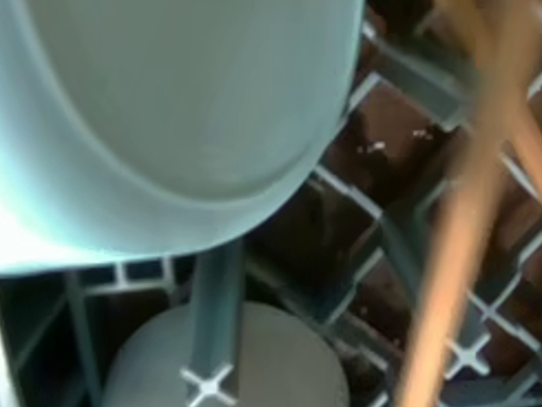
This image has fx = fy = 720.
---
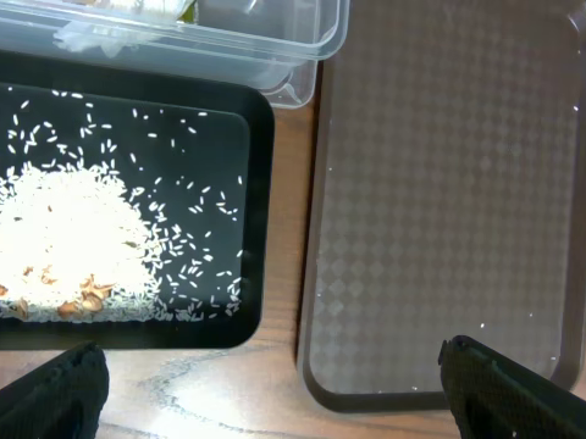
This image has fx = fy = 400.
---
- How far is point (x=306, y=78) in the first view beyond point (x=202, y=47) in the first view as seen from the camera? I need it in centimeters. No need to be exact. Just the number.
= 2
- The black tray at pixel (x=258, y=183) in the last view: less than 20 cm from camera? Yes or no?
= no
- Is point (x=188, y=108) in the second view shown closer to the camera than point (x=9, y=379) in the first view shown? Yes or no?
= no
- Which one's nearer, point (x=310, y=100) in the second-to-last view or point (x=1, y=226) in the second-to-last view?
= point (x=1, y=226) in the second-to-last view
